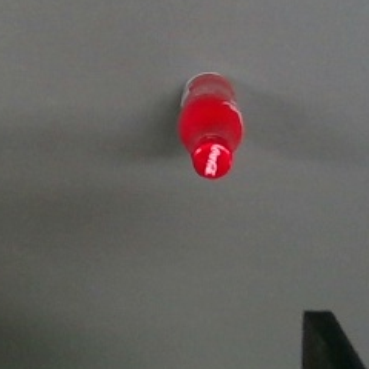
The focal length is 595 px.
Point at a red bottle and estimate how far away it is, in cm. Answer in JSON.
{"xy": [209, 126], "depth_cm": 43.6}
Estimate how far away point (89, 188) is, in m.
0.617
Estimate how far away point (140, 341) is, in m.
0.661
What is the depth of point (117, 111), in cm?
59.4
